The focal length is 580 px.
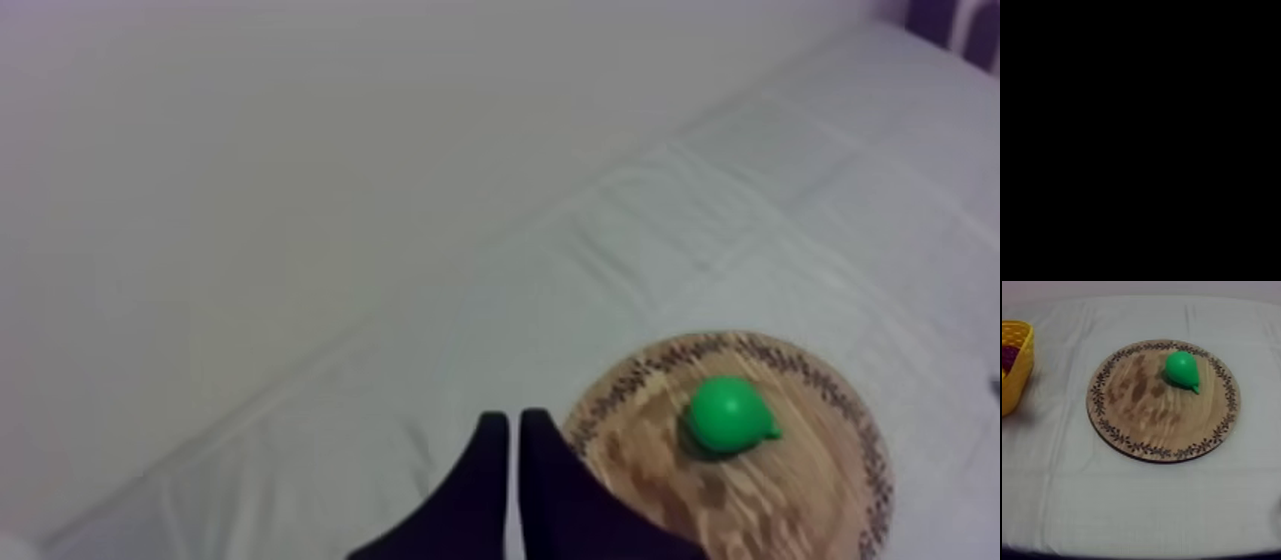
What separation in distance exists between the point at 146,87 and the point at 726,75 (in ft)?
2.507

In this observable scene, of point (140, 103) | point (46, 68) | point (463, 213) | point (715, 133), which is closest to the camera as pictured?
point (46, 68)

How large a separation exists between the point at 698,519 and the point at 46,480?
69.3 centimetres

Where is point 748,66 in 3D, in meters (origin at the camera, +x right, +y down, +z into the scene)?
(0.396, -0.347, 0.804)

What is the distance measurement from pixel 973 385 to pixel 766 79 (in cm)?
58.0

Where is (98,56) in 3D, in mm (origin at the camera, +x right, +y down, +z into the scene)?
(-322, -184, 353)

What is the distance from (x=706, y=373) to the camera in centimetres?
54.3

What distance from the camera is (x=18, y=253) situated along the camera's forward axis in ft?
1.238

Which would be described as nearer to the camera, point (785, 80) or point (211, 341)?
point (211, 341)

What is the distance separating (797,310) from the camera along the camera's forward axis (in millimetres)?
568

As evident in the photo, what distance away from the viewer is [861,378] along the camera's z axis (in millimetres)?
498

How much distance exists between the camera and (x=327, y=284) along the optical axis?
60.3 centimetres

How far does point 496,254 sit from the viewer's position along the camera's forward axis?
27.74 inches

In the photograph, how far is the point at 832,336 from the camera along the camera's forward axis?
21.13 inches

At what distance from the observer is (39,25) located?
0.307m

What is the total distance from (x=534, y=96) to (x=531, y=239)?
0.176 meters

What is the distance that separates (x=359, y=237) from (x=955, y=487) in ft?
2.191

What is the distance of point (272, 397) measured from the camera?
0.619 meters

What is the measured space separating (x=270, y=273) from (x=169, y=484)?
0.965 feet

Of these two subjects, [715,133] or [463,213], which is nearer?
[463,213]

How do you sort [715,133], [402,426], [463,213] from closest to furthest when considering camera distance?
[402,426] < [463,213] < [715,133]

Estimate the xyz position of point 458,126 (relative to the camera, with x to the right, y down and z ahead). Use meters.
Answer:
(-0.043, -0.171, 0.601)

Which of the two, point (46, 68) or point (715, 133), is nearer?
point (46, 68)
